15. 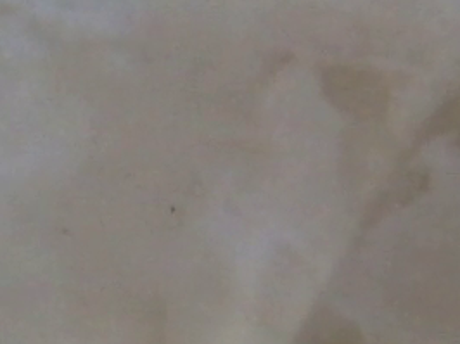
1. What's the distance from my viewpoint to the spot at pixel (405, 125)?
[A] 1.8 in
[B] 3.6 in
[B] 3.6 in
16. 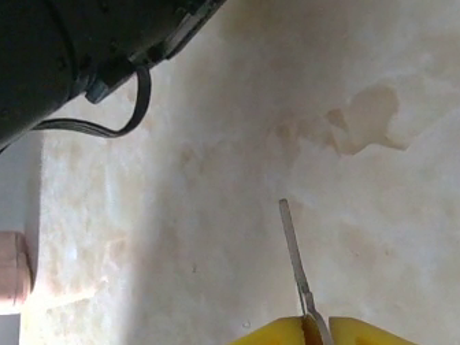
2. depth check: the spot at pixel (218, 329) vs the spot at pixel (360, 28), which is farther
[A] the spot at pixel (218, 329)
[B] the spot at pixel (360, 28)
[A] the spot at pixel (218, 329)
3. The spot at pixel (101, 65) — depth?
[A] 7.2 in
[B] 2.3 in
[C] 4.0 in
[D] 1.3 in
[A] 7.2 in
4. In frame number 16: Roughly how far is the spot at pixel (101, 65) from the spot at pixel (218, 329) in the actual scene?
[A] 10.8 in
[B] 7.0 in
[B] 7.0 in
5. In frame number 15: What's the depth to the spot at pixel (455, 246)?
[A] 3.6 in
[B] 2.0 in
[A] 3.6 in
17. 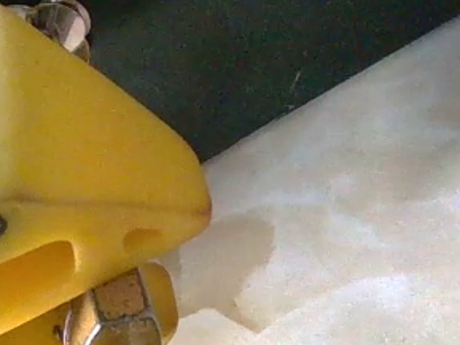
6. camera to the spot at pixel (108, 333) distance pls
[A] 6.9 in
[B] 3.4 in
[B] 3.4 in
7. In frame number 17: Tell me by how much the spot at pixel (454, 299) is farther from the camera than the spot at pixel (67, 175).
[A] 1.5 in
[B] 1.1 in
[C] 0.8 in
[A] 1.5 in
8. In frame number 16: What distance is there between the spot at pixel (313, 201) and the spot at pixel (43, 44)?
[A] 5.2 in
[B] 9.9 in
[A] 5.2 in
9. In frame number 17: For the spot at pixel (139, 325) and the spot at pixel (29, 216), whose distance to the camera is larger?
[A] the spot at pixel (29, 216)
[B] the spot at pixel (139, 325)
[B] the spot at pixel (139, 325)
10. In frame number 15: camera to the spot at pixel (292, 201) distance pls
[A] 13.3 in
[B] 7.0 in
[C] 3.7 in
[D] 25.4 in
[C] 3.7 in
